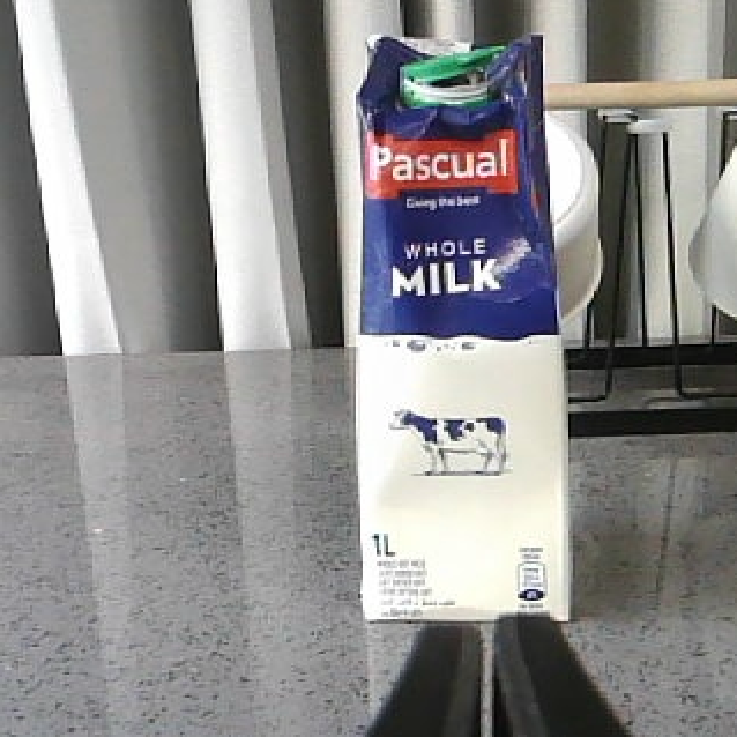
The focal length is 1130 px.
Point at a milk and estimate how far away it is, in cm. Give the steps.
Pixel: (463, 329)
Edges: (361, 332), (559, 326)
Span in pixels = √((559 - 361)² + (332 - 326)²) = 198 px
True span ≈ 6.5 cm
Depth = focal length × true span / span in pixels = 1130 × 6.5 / 198 = 37.1 cm
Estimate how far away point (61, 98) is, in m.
0.71
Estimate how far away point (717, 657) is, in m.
0.39
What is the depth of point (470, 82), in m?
0.35
